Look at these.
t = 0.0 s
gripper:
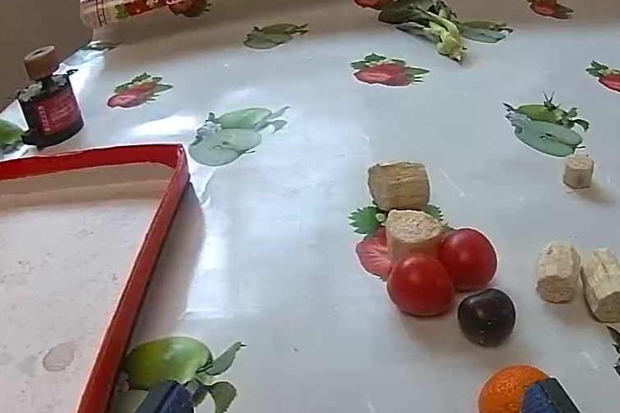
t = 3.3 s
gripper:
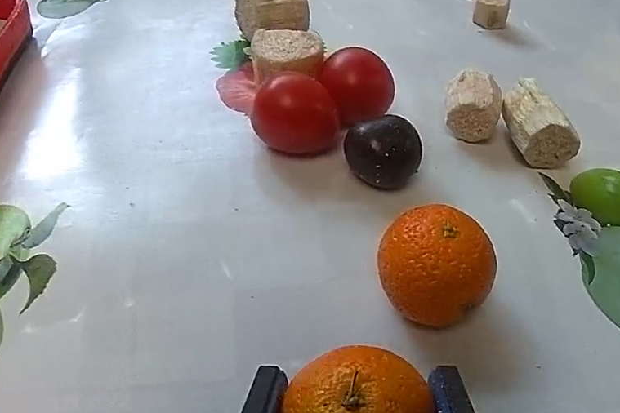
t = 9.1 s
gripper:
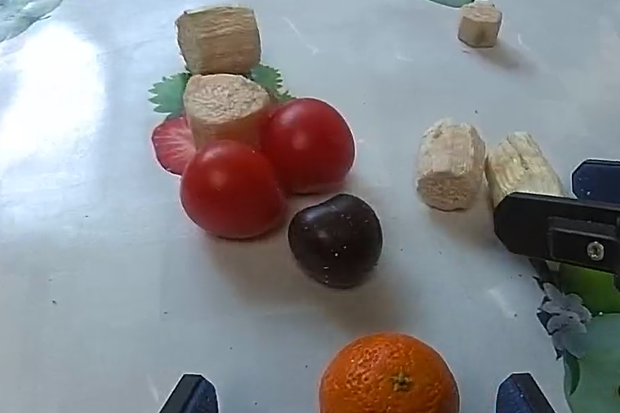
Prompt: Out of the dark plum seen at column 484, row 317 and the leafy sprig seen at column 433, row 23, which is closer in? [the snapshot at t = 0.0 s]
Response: That would be the dark plum.

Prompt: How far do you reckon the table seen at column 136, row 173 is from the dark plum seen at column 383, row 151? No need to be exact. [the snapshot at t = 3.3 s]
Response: About 96mm, straight-line.

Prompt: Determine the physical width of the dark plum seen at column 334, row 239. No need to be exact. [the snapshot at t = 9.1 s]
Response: It's about 28mm across.

